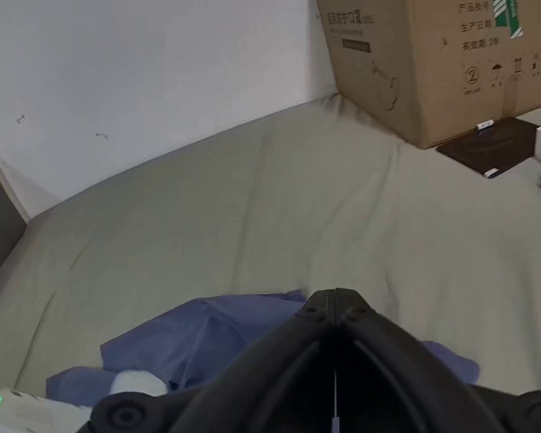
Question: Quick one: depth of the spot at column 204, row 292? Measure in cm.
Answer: 46.8 centimeters

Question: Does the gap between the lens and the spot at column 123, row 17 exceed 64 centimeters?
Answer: Yes

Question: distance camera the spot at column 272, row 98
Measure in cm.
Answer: 105.8 centimeters

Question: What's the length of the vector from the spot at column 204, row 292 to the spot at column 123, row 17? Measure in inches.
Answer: 37.1 inches

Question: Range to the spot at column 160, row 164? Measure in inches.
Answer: 39.8 inches

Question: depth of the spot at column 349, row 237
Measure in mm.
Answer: 452 millimeters

